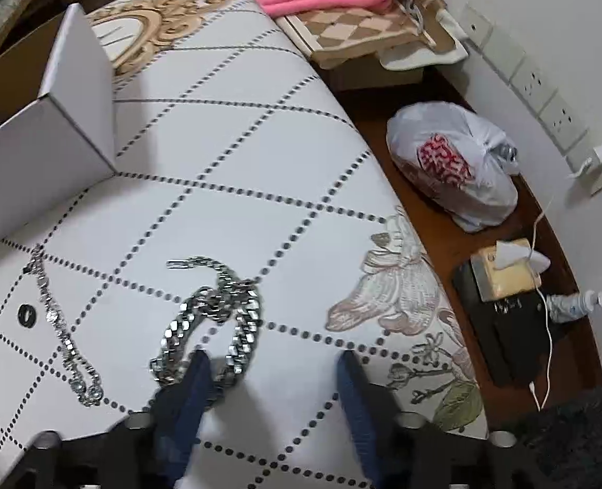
**depth from camera for the surface at [43, 117]
[inches] Roughly is fine. Tell me briefly.**
Seen from the camera, the surface at [43, 117] lies at a depth of 4 inches.

**Please determine how far apart the surface at [294, 373] and the surface at [371, 49] are. [inches] Roughly is fine. Tell me briefly.**
The surface at [294, 373] and the surface at [371, 49] sit about 23 inches from each other.

**Work out how far the surface at [294, 373] is from the camera's viewpoint. [inches] Roughly is fine. Tell me briefly.**
The camera sees the surface at [294, 373] at a depth of 5 inches.

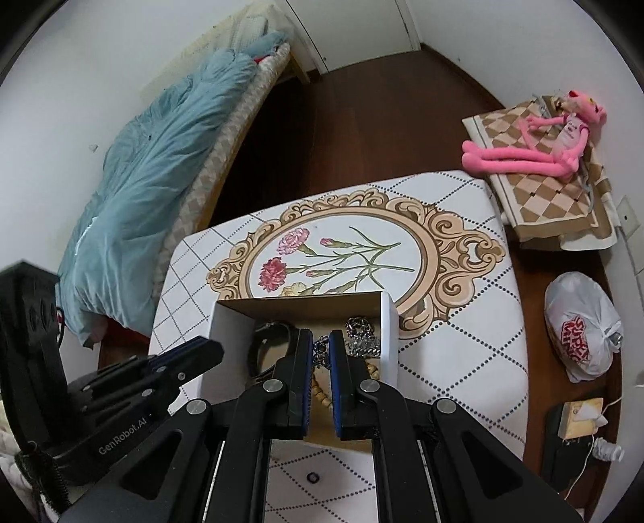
**depth from camera for the surface at [163, 337]
[inches] Roughly is fine. Tell me briefly.**
Seen from the camera, the surface at [163, 337] lies at a depth of 15 inches.

**Please determine how far apart the surface at [407, 138] and the surface at [262, 315] are. [inches] Roughly is fine. Tell me briefly.**
The surface at [407, 138] and the surface at [262, 315] sit about 40 inches from each other.

**Work out how far the surface at [330, 117] is from the camera's viewpoint. [inches] Roughly is fine. Tell me briefly.**
The camera sees the surface at [330, 117] at a depth of 48 inches.

